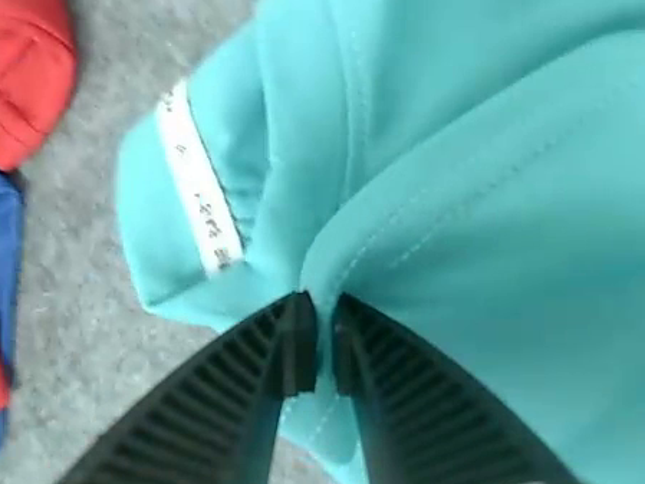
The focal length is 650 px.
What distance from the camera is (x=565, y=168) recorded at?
129 mm

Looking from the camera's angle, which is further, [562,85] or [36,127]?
[36,127]

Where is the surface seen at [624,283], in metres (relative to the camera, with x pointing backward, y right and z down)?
(-0.132, 0.061, 0.008)

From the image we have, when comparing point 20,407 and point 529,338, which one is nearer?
point 529,338

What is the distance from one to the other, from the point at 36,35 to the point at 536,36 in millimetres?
127

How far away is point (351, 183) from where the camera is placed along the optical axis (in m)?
0.141

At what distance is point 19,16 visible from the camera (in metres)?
0.171

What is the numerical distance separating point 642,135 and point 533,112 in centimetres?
2.2

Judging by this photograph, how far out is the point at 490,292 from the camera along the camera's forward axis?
0.137 m

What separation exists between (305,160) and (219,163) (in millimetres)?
22

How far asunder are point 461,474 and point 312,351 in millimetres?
43

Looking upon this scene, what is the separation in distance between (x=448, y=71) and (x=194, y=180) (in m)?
0.064

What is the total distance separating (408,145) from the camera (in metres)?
0.138

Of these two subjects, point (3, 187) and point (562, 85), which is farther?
point (3, 187)

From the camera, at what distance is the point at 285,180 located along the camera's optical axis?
0.142m

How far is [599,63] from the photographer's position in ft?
0.413

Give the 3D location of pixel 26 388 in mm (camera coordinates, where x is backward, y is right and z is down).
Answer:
(-192, -83, 41)

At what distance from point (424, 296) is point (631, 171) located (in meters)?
0.048

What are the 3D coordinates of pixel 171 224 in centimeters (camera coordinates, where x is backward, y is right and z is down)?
(-15.6, -3.6, -0.4)

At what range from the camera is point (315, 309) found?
133 mm

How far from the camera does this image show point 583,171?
128 millimetres
